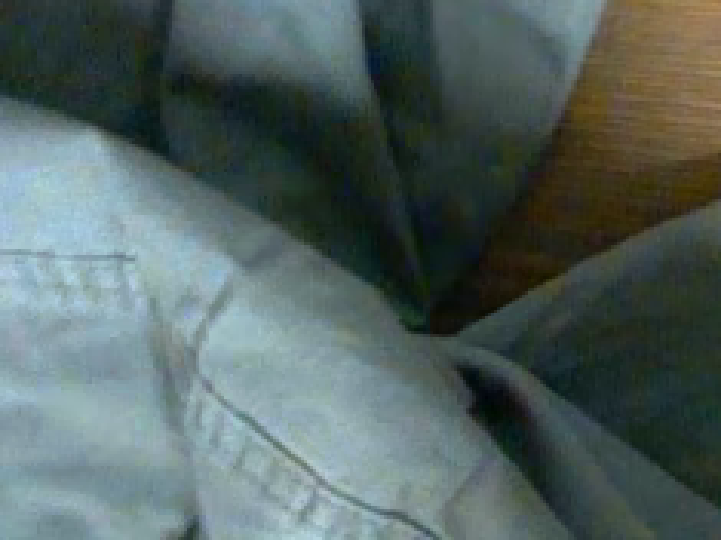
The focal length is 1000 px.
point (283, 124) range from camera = 22.8 centimetres
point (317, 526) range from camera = 17.1 centimetres
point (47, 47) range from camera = 24.3 centimetres
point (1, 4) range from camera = 24.2 centimetres
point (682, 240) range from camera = 22.0 centimetres
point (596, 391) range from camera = 22.7 centimetres
